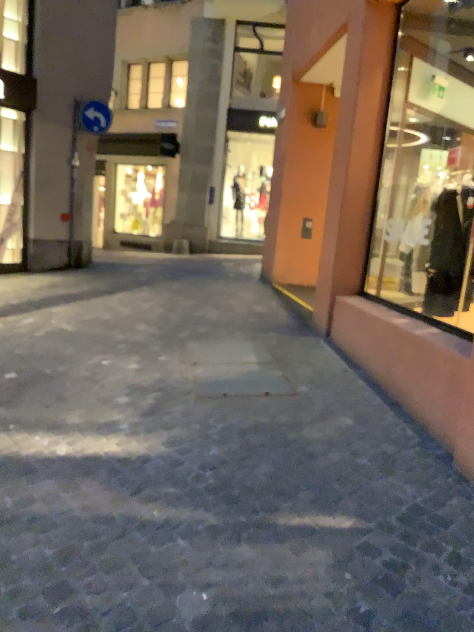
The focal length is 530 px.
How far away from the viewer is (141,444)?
114 inches

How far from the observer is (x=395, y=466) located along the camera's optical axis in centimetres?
274

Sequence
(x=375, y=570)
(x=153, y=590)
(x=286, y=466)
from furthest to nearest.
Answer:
(x=286, y=466), (x=375, y=570), (x=153, y=590)

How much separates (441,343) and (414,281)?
3.87 feet

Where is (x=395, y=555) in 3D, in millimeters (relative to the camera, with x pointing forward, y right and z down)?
(2061, 617, 956)

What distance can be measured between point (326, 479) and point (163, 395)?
1402 mm

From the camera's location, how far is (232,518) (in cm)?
224

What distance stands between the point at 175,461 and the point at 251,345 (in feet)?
7.00

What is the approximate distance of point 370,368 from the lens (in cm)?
405

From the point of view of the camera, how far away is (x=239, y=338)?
194 inches

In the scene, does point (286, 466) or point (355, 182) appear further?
point (355, 182)

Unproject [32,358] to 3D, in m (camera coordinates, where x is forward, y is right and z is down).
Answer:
(4.31, -1.65, 0.40)

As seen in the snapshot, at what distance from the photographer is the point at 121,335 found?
4.96 meters

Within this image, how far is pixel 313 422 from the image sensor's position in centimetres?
325

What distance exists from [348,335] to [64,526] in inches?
118

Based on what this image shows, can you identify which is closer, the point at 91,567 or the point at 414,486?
the point at 91,567

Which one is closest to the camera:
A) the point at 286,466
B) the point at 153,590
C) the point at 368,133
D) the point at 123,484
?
the point at 153,590

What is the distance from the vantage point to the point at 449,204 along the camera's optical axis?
423 cm

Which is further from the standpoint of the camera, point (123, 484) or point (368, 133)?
point (368, 133)

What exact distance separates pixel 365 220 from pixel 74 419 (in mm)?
3191

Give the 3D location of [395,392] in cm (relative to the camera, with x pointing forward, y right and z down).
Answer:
(360, 108, 57)

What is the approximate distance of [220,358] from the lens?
4402 mm

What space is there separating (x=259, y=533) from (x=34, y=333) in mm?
3535
